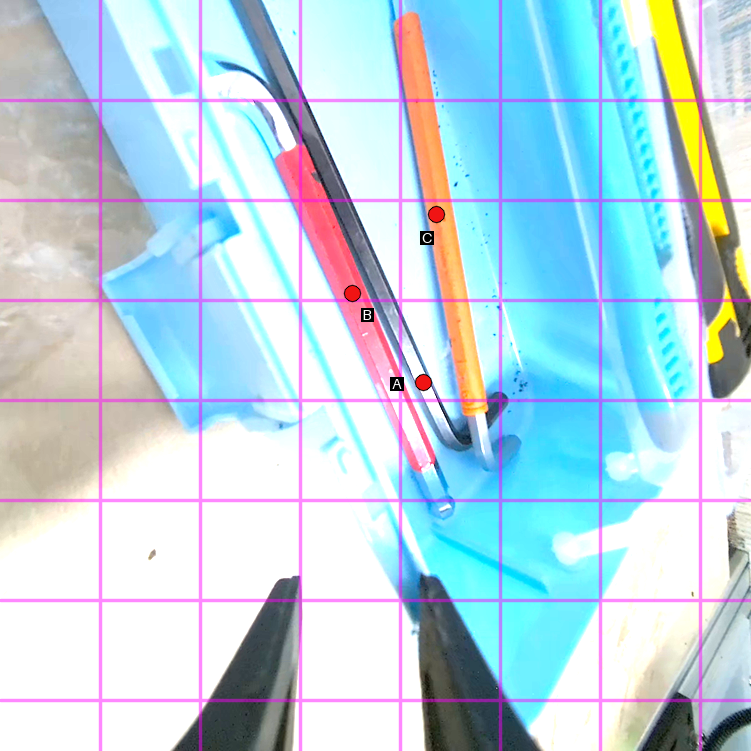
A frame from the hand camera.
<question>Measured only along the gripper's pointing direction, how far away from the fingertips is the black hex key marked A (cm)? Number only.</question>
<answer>8.8</answer>
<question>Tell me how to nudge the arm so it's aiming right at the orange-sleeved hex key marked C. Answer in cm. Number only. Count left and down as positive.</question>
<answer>[-3.4, -6.2]</answer>
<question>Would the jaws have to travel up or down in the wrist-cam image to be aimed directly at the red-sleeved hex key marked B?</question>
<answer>up</answer>
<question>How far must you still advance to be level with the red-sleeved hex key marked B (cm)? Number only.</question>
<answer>8.2</answer>
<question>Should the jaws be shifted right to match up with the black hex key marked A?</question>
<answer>Yep.</answer>
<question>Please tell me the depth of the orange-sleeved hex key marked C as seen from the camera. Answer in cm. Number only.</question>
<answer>17.0</answer>
